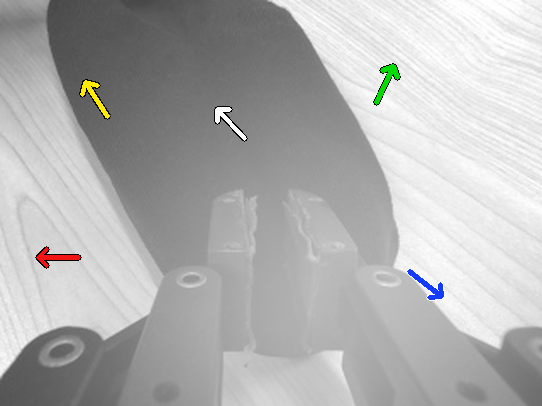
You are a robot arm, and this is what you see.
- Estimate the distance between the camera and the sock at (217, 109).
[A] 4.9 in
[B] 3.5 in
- [A]
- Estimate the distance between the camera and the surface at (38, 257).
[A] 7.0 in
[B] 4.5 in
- [B]
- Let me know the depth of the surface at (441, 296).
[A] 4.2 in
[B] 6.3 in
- [A]
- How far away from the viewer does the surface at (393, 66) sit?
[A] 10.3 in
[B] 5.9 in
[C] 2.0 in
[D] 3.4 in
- [B]
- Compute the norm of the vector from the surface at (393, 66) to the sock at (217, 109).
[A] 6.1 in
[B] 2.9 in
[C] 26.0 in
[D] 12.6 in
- [B]
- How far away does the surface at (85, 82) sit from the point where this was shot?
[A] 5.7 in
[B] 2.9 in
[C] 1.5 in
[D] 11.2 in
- [A]
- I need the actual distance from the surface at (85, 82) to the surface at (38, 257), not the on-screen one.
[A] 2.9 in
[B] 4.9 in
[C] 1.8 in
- [A]
